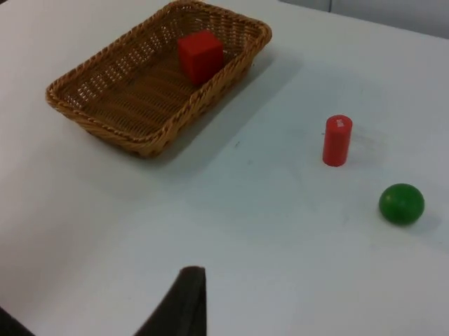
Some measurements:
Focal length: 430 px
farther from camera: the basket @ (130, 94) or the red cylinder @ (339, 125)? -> The basket is deeper.
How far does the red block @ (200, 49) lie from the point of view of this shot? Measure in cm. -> 60.6 cm or so.
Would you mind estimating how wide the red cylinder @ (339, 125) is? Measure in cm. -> 2.8 cm or so.
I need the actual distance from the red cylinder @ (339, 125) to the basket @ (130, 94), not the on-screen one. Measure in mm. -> 320 mm
